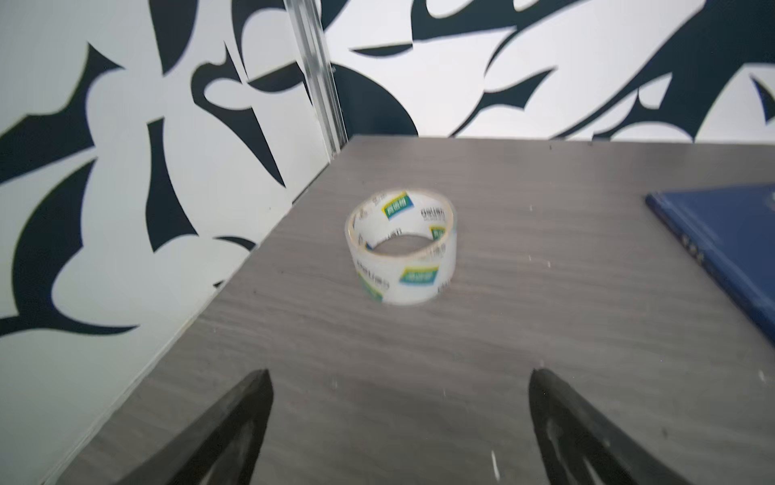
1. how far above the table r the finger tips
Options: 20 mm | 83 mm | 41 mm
83 mm
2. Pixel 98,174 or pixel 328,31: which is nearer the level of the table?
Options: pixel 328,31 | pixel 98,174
pixel 98,174
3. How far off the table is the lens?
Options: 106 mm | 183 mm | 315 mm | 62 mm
183 mm
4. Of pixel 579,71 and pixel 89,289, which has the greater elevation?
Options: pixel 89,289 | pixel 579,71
pixel 579,71
